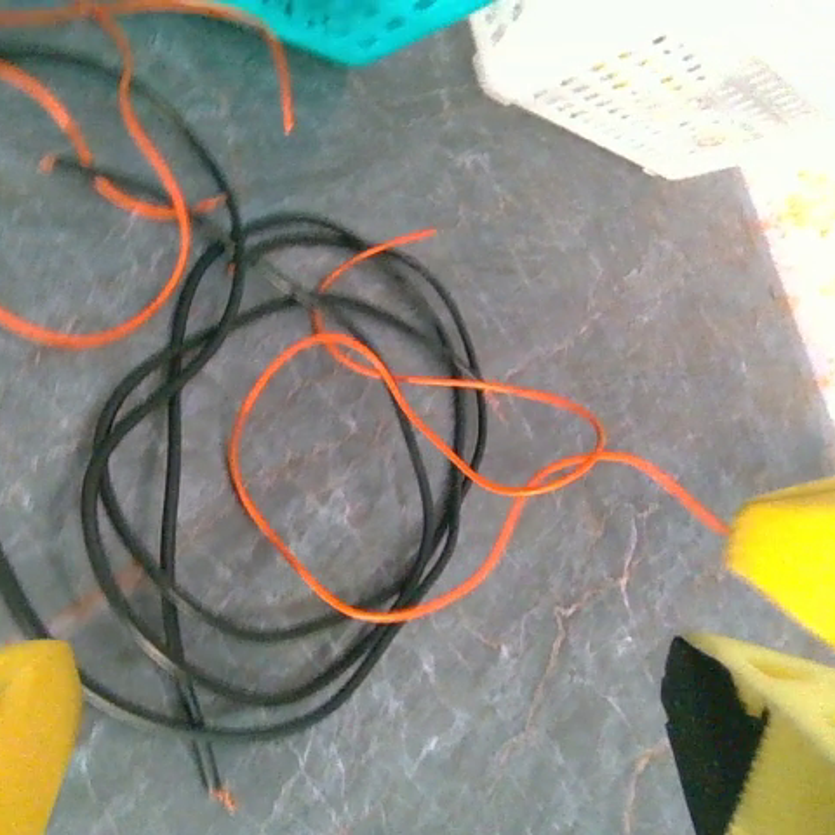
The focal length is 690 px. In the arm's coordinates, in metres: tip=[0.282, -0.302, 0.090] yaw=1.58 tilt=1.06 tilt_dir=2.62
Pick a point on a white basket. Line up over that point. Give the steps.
White basket: pixel (686, 87)
Going straight down, the gripper lands at: (134, 684)
Error right in the picture ~ 0.188 m
Error up in the picture ~ 0.246 m
Picture right, in the arm's axes = (cos(yaw), sin(yaw)) = (cos(1.58), sin(1.58)) = (-0.009, 1.000)
Picture up, in the arm's axes = (-sin(yaw), cos(yaw)) = (-1.000, -0.009)
Move = error right * picture right + error up * picture up = 0.188 * (-0.009, 1.000) + 0.246 * (-1.000, -0.009) = (-0.248, 0.186) m
Target = tip + move = (0.282, -0.302) + (-0.248, 0.186) = (0.034, -0.116) m
Length of the move = sqrt((-0.248)**2 + 0.186**2) = 0.310 m
Lined up before moving (within 0.02 m)? 0.310 >= 0.02, so no
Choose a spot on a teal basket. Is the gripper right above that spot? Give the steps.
Teal basket: pixel (354, 33)
Going straight down, the gripper lands at: (134, 684)
Error right in the picture ~ 0.038 m
Error up in the picture ~ 0.203 m
Picture right, in the arm's axes = (cos(yaw), sin(yaw)) = (cos(1.58), sin(1.58)) = (-0.009, 1.000)
Picture up, in the arm's axes = (-sin(yaw), cos(yaw)) = (-1.000, -0.009)
Move = error right * picture right + error up * picture up = 0.038 * (-0.009, 1.000) + 0.203 * (-1.000, -0.009) = (-0.203, 0.036) m
Target = tip + move = (0.282, -0.302) + (-0.203, 0.036) = (0.079, -0.266) m
Length of the move = sqrt((-0.203)**2 + 0.036**2) = 0.206 m
Lined up (within 0.02 m)? 0.206 >= 0.02, so no
